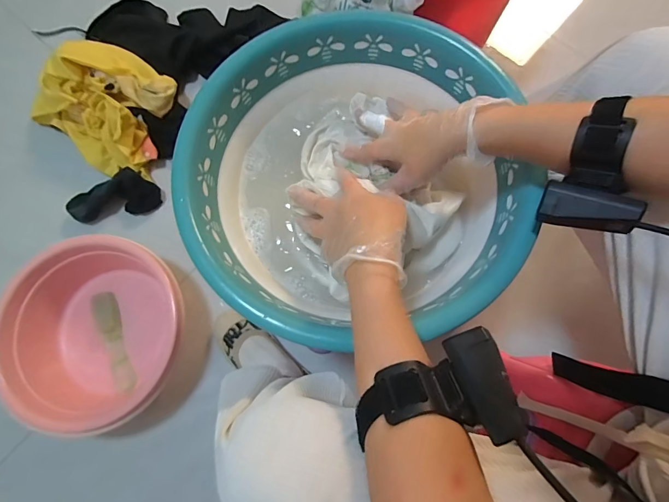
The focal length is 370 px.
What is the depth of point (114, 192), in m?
0.74
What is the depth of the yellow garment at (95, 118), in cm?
75.7
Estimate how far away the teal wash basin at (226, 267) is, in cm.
42.6
